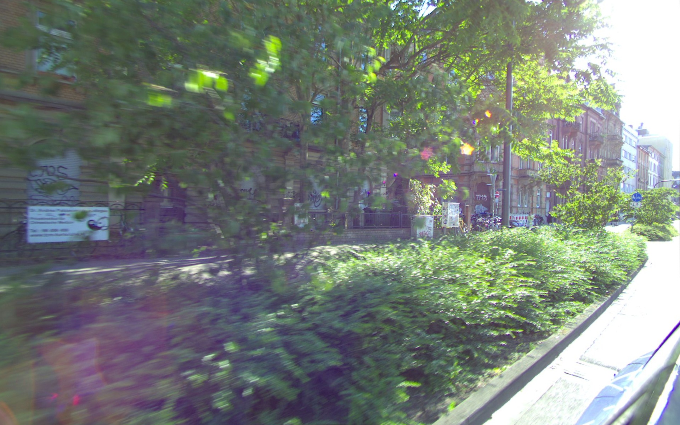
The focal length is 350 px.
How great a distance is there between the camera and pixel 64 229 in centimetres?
731

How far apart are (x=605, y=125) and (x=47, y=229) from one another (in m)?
70.1

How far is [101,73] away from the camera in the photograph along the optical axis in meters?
2.43

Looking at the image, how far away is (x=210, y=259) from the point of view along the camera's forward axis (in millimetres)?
8252

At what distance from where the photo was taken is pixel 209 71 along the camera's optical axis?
4.33ft

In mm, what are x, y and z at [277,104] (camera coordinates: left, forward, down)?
(419, 2539, -723)

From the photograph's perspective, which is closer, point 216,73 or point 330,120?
point 216,73

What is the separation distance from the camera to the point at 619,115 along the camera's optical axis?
194 ft

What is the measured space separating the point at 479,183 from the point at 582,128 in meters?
21.6

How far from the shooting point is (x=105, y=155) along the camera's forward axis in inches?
104

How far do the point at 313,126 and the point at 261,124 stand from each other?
2.25ft

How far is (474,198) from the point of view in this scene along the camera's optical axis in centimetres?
3269

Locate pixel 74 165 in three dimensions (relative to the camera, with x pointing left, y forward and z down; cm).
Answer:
(907, 1223, -142)

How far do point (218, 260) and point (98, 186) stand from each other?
6054 millimetres

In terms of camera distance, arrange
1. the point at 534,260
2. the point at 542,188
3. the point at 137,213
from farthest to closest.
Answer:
1. the point at 542,188
2. the point at 534,260
3. the point at 137,213

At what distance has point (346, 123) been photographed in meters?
2.75

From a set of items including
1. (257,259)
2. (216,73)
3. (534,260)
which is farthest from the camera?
(257,259)

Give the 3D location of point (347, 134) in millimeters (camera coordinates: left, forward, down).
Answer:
(-439, 12622, -2542)

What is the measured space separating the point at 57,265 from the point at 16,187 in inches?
258

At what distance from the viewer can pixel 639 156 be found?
71148mm

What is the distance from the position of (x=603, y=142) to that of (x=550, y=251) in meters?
57.6

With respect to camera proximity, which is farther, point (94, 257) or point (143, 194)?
point (94, 257)
